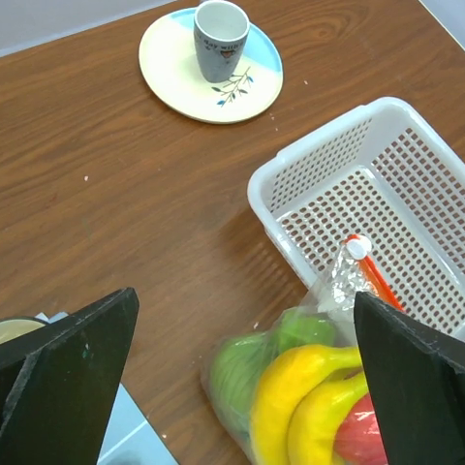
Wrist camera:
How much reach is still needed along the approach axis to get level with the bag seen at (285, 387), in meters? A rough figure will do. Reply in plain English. Along where the gripper points, the separation between its tips and the bag seen at (285, 387) is 0.02 m.
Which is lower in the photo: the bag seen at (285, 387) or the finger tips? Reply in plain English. The bag seen at (285, 387) is lower in the photo.
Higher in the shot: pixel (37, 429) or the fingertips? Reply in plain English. In the shot, the fingertips appear higher than pixel (37, 429).
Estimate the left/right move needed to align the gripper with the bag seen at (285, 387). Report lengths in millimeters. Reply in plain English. To line the gripper up with the bag seen at (285, 387), it needs to move 24 mm to the right.
